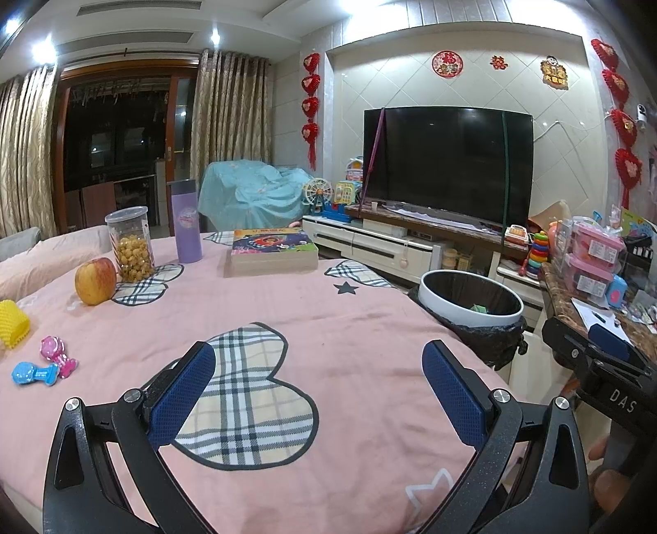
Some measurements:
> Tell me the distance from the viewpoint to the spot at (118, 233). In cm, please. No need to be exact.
40 cm.
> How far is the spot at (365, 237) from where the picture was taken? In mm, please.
1689 mm.
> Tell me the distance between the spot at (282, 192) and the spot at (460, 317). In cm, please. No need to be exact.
197 cm.
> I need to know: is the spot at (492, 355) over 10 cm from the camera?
Yes.
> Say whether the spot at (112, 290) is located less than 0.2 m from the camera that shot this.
No.
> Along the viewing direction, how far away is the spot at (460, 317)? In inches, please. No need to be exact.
12 in.
